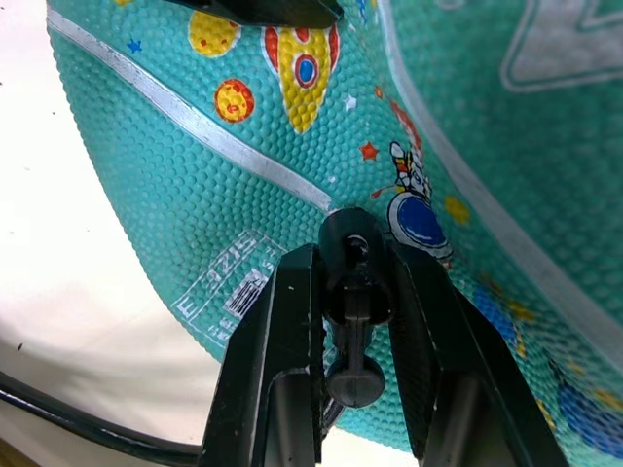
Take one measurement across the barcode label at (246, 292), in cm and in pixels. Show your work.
True size ≈ 1.4 cm
Edge pixels: (232, 312), (261, 273)
Size in pixels = √((261 - 232)² + (312 - 273)²) = 49 px
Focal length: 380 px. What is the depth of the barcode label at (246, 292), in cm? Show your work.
Distance = focal length × true size / size in pixels = 380 × 1.4 / 49 = 10.9 cm
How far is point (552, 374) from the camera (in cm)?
8.6
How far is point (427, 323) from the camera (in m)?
0.07
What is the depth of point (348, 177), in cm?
10.4
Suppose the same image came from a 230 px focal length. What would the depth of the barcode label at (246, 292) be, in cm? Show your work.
Distance = focal length × true size / size in pixels = 230 × 1.4 / 49 = 6.6 cm
